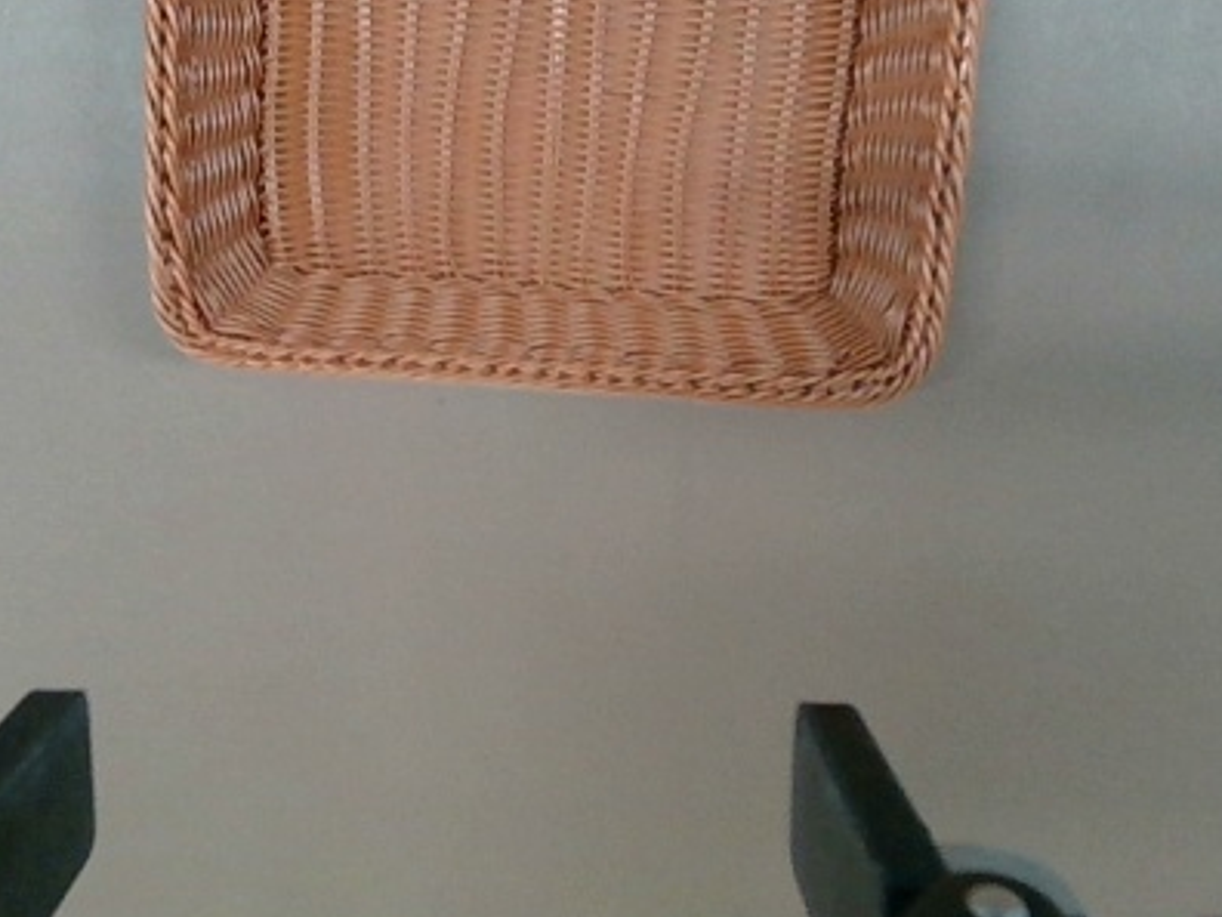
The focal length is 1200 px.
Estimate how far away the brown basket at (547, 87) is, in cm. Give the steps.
Real size ≈ 34.1 cm
Edges: (150, 62), (965, 119)
Size in pixels = sqrt((965 - 150)^2 + (119 - 62)^2) = 817 px
Distance from the camera = focal length * real size / size in pixels = 1200 * 34.1 / 817 = 50.1 cm
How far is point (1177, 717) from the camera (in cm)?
61.3
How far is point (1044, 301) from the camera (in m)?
0.574
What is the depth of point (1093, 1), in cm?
54.7
